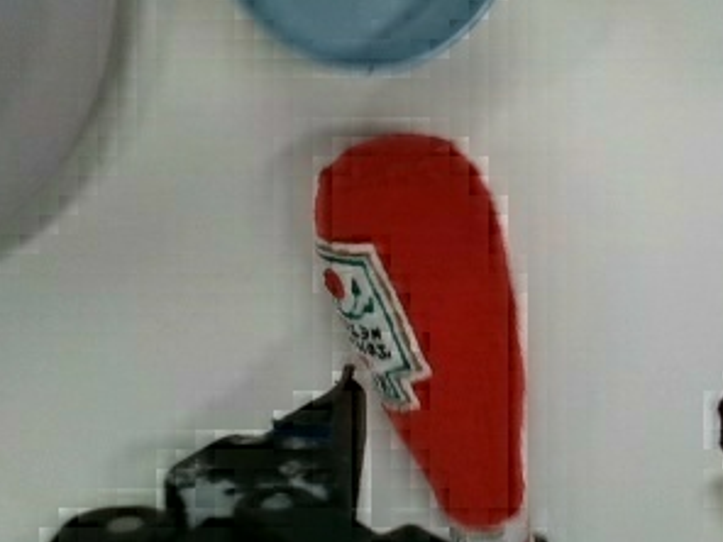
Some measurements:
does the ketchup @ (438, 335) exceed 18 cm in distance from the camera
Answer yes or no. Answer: Yes
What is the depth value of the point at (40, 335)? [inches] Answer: 12.3
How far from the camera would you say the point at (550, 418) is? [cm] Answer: 28.9
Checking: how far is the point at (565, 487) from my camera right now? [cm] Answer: 28.6
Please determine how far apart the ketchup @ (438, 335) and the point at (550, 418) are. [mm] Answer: 58
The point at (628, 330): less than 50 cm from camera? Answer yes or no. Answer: Yes
